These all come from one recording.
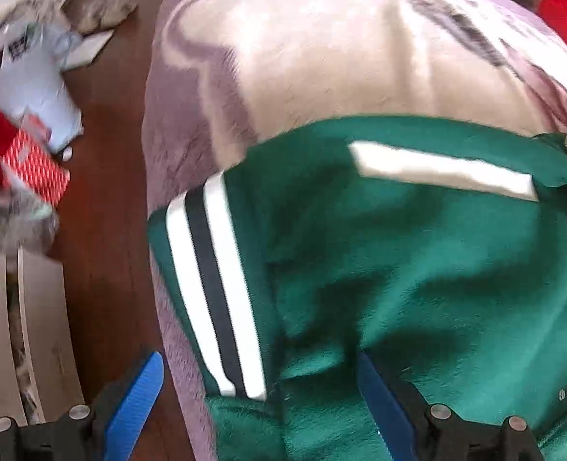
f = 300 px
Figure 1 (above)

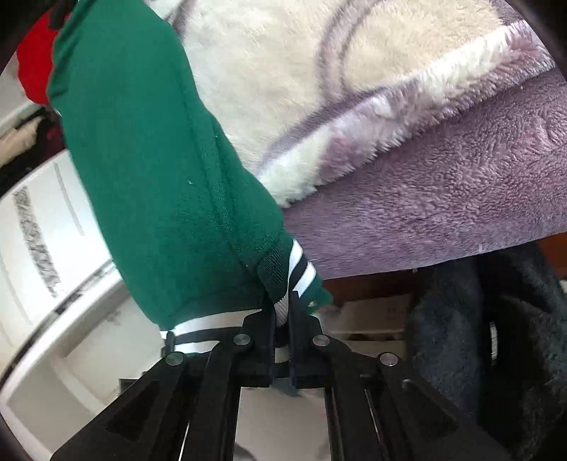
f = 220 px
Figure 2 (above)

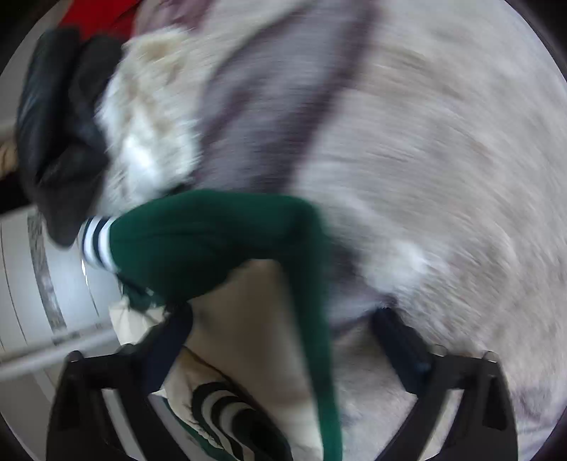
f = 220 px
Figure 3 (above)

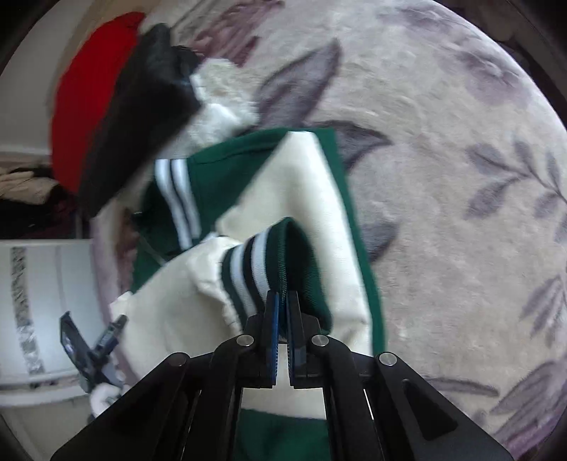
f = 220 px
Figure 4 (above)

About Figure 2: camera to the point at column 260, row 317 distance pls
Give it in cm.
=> 9.4 cm
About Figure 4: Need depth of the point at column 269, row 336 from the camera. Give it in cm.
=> 7.7 cm
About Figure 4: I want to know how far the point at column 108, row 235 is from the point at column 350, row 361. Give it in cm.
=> 65.8 cm
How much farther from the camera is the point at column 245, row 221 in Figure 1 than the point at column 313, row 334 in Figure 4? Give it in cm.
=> 6.1 cm
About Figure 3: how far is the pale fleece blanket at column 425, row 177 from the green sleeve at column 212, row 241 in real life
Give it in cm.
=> 10.8 cm
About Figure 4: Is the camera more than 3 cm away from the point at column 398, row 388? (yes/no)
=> Yes
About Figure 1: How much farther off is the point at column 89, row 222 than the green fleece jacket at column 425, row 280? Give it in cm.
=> 52.0 cm
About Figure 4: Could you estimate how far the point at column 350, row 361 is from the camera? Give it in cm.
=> 6.0 cm
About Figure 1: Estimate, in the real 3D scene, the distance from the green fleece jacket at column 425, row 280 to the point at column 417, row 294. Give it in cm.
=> 0.8 cm
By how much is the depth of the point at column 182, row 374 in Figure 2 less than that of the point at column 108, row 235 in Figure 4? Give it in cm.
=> 42.1 cm
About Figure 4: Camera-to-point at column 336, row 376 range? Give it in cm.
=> 5.4 cm
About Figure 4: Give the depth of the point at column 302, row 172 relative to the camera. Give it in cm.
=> 16.1 cm
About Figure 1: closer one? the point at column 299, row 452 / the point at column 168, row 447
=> The point at column 299, row 452
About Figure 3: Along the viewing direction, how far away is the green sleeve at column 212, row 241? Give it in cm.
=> 10.8 cm
